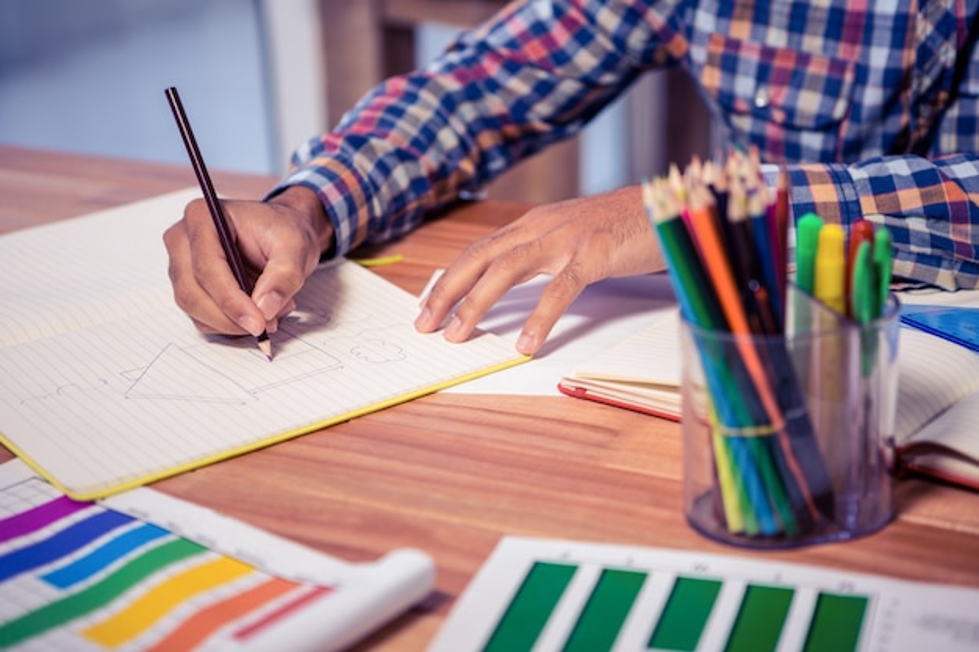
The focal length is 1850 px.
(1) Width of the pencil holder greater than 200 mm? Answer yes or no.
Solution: No
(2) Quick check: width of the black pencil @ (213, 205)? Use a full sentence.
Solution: Edge to edge, the black pencil @ (213, 205) spans 6 mm.
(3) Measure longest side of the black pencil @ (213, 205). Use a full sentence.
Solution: In the real world, the longest dimension of the black pencil @ (213, 205) is about 161 mm.
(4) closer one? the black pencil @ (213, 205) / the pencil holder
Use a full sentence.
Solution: Between the pencil holder and the black pencil @ (213, 205), the nearer to the camera turns out to be the pencil holder.
